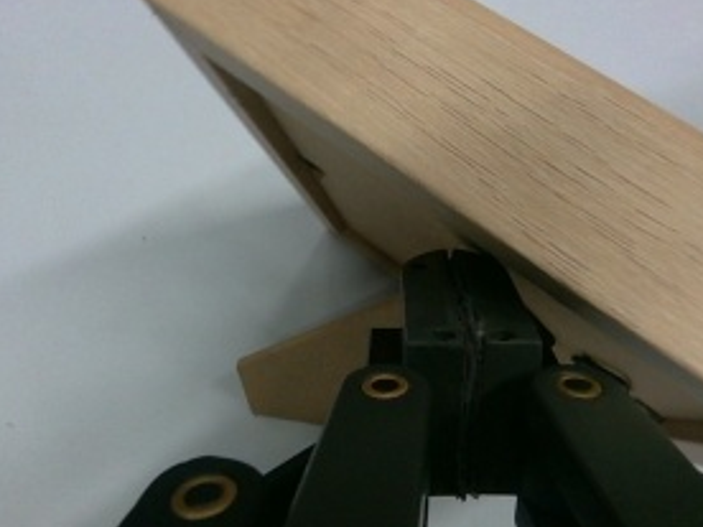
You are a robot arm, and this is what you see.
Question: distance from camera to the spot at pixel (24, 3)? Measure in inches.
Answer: 9.9 in

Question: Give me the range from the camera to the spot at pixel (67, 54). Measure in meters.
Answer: 0.239 m

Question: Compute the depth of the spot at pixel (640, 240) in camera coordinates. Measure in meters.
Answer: 0.080 m

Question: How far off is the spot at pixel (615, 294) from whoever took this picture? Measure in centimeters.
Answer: 7.8 cm

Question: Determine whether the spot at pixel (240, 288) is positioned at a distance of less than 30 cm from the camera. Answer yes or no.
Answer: yes

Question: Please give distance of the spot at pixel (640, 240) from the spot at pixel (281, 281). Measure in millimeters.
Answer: 127 mm

